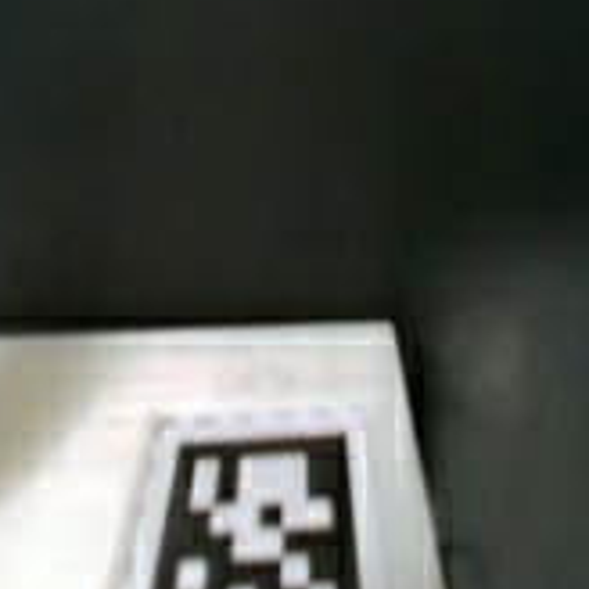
Q: Distance of the spot at pixel x=565, y=213 from the lens?
Options: 7.9cm | 11.5cm | 5.4cm
A: 7.9cm
Q: Camera-to-spot at pixel x=421, y=281 range?
Options: 8.2cm | 14.7cm
A: 8.2cm
Q: What depth does the camera see the spot at pixel x=34, y=454 at?
Options: 11.8cm | 7.0cm
A: 7.0cm
Q: Need depth of the spot at pixel x=202, y=37 from the camera.
Options: 13.5cm | 7.5cm
A: 7.5cm
Q: Checking: how far is the spot at pixel x=52, y=378 from the spot at pixel x=202, y=37?
Options: 1.9cm | 5.9cm | 3.3cm
A: 3.3cm
Q: Does the spot at pixel x=52, y=378 sit beyond the 4cm mark from the camera?
Options: Yes | No
A: Yes
Q: Straight-line distance, the spot at pixel x=421, y=281 to the spot at pixel x=34, y=454?
Options: 5.3cm | 8.5cm | 13.7cm | 3.3cm
A: 5.3cm
